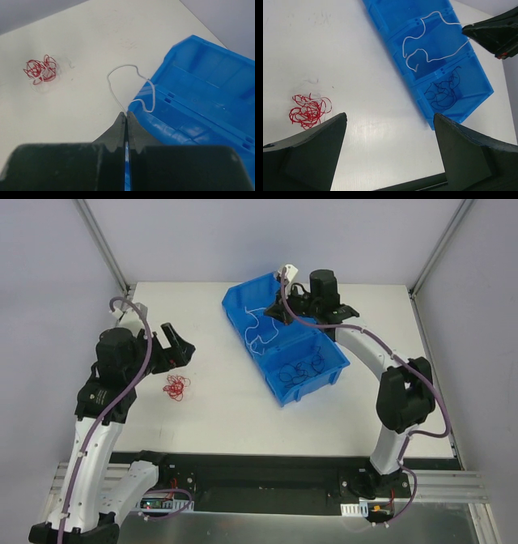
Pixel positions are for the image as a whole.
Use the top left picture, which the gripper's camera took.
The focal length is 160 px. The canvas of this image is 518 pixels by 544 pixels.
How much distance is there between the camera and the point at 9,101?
423 millimetres

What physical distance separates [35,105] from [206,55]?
43.9 centimetres

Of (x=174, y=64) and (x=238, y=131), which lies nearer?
(x=238, y=131)

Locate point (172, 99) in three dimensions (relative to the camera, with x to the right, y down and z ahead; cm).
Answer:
(7.8, 0.4, 26.9)

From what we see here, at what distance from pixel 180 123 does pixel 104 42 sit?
1.086 feet

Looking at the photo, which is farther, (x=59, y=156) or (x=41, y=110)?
(x=41, y=110)

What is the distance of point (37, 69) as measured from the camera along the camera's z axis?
45.3 cm

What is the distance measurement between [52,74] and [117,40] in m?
0.217

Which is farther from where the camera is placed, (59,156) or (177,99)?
(177,99)

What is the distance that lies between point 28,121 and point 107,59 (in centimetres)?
26.4

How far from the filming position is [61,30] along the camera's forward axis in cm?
51.2

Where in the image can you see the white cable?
(154, 95)

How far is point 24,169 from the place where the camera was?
0.031 metres

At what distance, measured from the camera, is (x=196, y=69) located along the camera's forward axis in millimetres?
380

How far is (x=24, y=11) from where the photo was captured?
0.559 meters

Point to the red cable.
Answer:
(40, 70)

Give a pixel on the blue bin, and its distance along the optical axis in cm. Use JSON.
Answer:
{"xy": [207, 80], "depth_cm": 38.4}

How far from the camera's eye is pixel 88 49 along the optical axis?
471 millimetres

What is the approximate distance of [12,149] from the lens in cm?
37.0

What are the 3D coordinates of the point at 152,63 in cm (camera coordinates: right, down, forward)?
(6.9, -9.5, 43.1)
